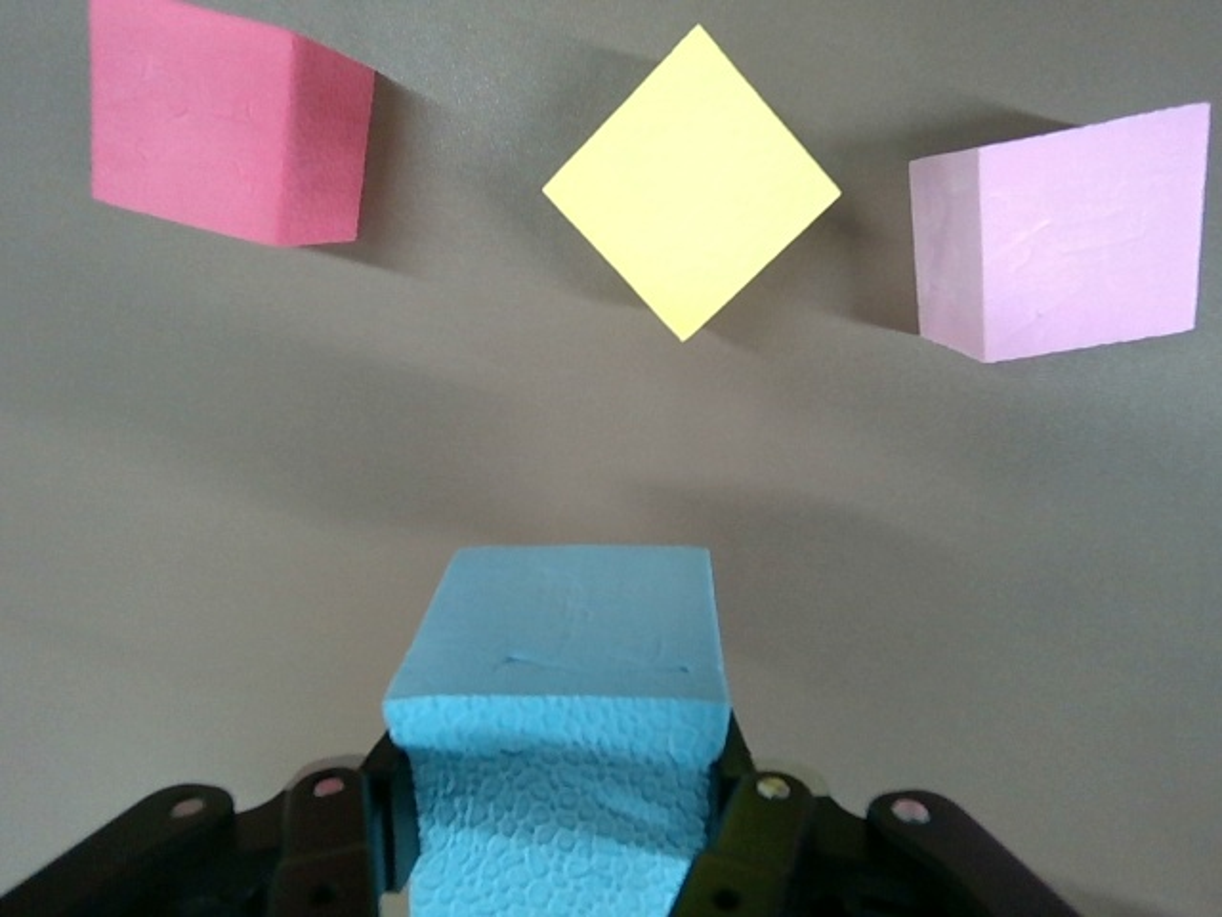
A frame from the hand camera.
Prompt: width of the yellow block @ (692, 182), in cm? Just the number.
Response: 6.0

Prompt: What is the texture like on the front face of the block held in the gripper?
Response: It has a bumpy, pebbled texture made of small rounded cells.

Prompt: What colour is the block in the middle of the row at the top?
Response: It is pale yellow.

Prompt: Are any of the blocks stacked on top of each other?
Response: No, none are stacked.

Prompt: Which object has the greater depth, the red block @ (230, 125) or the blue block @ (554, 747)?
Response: red block

